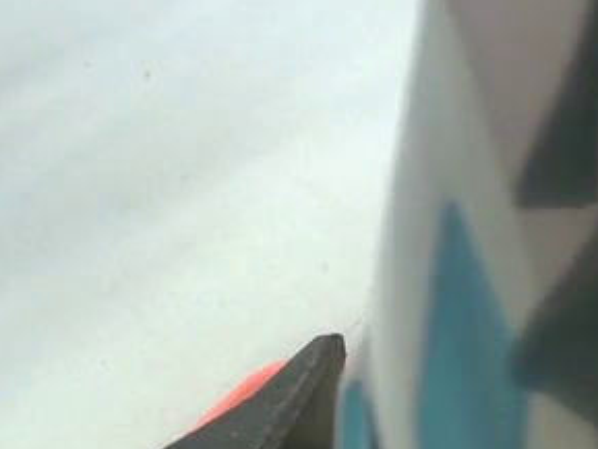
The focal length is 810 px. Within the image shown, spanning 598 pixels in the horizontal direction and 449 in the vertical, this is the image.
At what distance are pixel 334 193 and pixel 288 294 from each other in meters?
0.057

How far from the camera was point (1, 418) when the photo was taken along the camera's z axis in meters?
0.300

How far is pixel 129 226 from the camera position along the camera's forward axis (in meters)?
0.354

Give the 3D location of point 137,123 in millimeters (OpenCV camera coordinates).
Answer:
(-73, -46, 395)

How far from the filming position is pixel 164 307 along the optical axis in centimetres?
32.6

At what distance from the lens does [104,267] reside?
34.1 centimetres

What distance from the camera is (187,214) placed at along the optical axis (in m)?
0.356

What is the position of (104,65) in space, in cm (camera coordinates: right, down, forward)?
(-9.3, -7.8, 42.3)

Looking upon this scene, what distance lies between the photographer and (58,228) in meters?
0.356

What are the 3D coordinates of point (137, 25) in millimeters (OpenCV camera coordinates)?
(-81, -102, 443)

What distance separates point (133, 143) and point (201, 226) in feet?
0.200

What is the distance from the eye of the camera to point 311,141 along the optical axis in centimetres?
38.0

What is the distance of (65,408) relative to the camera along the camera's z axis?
301mm

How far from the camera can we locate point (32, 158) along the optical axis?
0.383 metres
